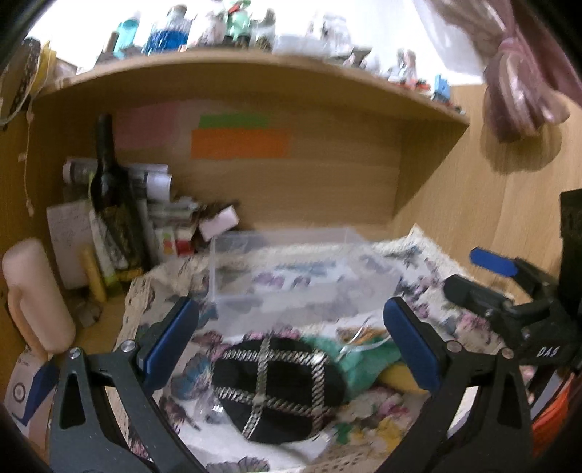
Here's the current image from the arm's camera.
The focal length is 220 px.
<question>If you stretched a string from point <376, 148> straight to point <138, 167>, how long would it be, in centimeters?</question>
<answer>52.4cm</answer>
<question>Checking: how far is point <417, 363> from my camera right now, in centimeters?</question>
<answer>6.9cm</answer>
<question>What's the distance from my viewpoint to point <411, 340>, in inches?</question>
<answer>3.0in</answer>
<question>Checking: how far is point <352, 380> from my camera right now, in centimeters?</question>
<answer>16.8cm</answer>
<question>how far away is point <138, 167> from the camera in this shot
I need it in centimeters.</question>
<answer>27.2cm</answer>
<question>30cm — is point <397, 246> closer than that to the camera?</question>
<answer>no</answer>
